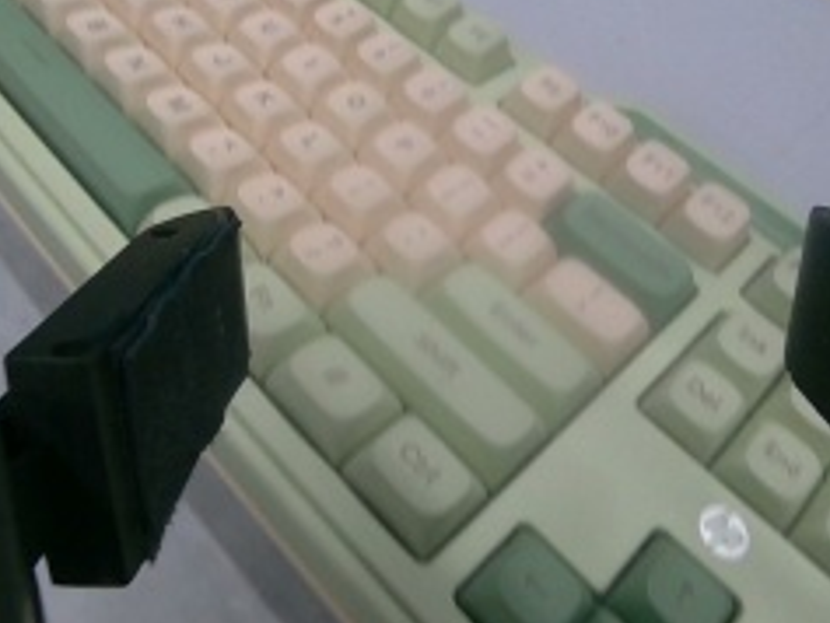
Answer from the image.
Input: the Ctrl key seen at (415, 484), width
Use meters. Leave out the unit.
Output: 0.021
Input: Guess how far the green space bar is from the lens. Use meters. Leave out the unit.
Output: 0.175
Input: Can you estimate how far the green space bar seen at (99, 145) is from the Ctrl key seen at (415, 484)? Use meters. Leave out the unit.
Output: 0.107
